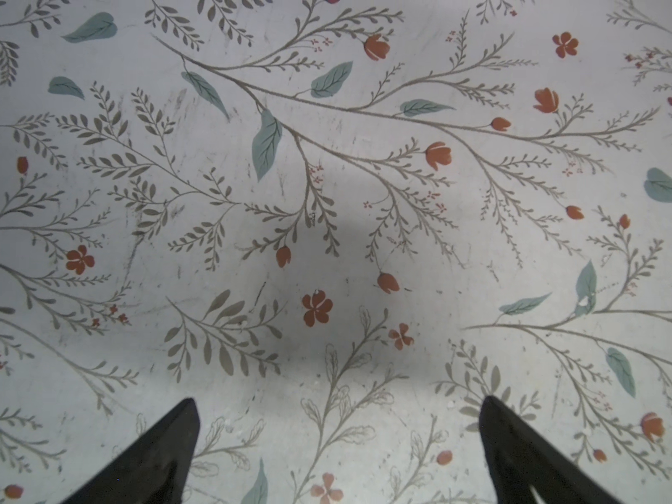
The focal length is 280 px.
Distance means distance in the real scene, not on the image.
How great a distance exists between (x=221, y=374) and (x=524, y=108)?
0.22 metres

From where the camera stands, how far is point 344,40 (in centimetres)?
17.3

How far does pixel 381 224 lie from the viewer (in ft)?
0.51

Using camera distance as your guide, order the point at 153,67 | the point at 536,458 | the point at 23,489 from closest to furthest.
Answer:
the point at 536,458
the point at 23,489
the point at 153,67

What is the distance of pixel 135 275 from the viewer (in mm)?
150

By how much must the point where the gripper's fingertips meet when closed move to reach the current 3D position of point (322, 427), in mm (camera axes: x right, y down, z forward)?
(-6, 29, 44)

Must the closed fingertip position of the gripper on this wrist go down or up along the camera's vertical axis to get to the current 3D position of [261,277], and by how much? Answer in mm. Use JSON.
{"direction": "up", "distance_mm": 38}

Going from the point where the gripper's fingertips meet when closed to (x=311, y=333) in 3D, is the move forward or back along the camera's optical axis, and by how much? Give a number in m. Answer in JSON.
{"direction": "forward", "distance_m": 0.051}

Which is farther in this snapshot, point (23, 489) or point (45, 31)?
point (45, 31)

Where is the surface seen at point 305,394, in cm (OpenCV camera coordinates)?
(-1.5, 6.6, 14.1)

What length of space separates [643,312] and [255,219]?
21.1 centimetres

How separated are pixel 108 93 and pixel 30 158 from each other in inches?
2.12

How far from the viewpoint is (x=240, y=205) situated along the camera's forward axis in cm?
15.6

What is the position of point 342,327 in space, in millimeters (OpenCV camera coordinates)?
(3, 36, 146)

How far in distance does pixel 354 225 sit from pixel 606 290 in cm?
13.8

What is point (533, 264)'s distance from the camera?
151mm

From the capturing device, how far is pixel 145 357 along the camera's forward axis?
14.3 centimetres

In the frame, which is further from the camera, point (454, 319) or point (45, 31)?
point (45, 31)

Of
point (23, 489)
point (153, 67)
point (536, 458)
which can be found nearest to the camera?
point (536, 458)

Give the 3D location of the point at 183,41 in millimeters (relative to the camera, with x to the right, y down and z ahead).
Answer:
(-93, -120, 173)

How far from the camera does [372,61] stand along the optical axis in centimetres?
17.1

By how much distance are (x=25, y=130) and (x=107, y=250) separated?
0.279ft

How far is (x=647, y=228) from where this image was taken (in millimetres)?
154

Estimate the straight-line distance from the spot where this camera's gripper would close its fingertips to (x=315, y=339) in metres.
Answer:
0.05

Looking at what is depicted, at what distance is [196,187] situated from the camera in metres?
0.16

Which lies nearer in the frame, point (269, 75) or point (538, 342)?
point (538, 342)

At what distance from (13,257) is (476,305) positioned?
246 millimetres
